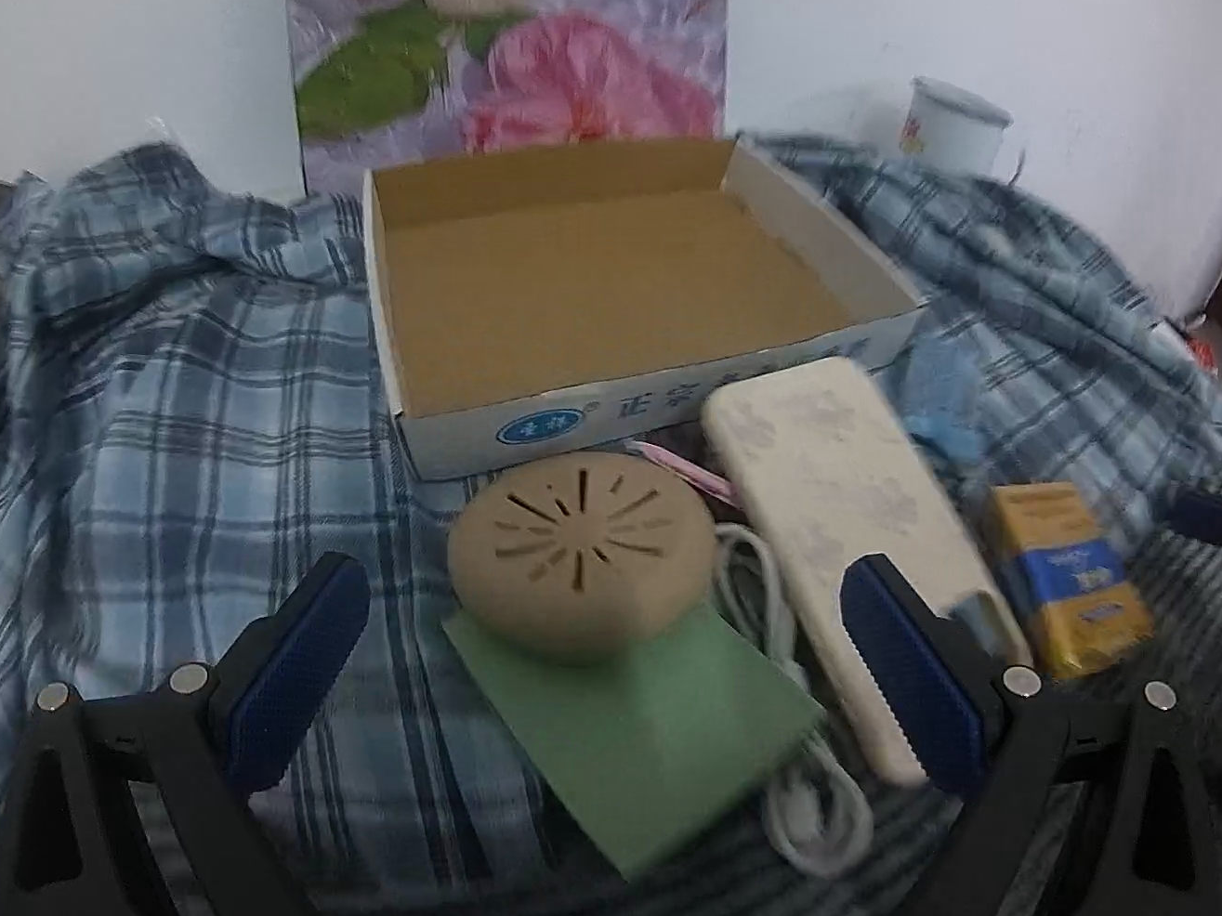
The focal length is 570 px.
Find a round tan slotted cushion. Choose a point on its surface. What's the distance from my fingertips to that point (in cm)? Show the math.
Where the fingertips would meet: at (604, 542), depth ≈ 13.1 cm
Round tan slotted cushion: at (577, 556), depth ≈ 15.9 cm
Forward = object depth - fingertip depth = 15.9 - 13.1 = 2.8 cm
Right of the fingertips ≈ -0.8 cm
Down from the fingertips ≈ 1.2 cm
Straight-line distance = √(forward² + right² + down²) = √(2.8² + (-0.8)² + 1.2²) = 3.1 cm
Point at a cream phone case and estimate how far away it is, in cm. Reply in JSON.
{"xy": [830, 480], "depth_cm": 17.2}
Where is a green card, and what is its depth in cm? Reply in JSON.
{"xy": [650, 740], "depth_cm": 12.6}
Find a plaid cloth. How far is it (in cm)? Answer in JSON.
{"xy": [185, 430], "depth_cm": 18.7}
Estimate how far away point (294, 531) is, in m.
0.18
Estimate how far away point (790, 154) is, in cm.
36.9
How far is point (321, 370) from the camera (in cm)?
23.5
